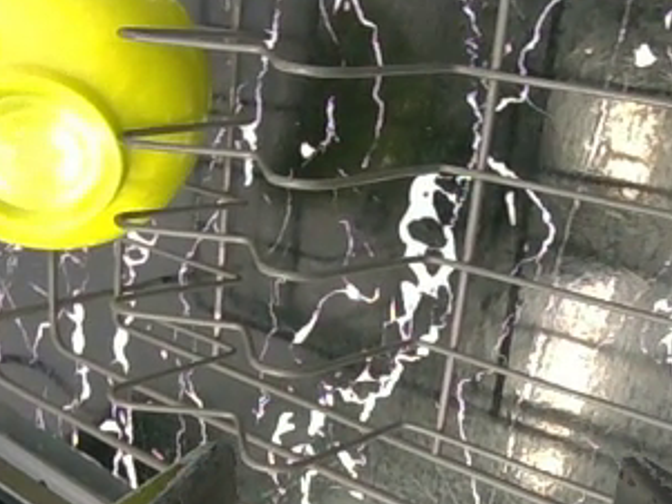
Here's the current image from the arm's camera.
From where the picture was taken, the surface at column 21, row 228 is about 0.296 m away.
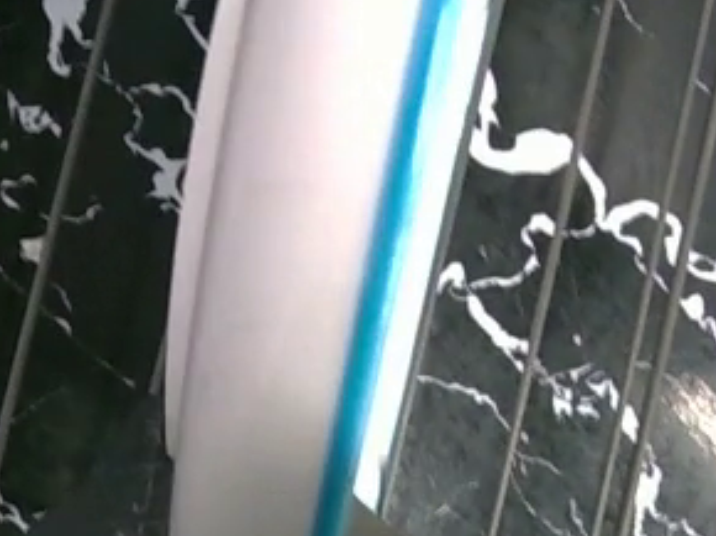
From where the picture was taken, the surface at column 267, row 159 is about 0.062 m away.
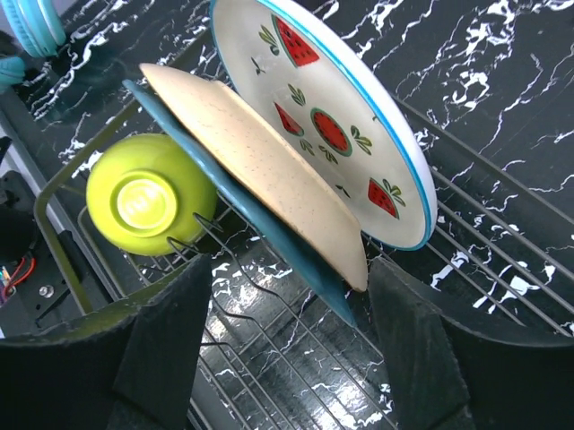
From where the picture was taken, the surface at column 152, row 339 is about 0.081 m away.
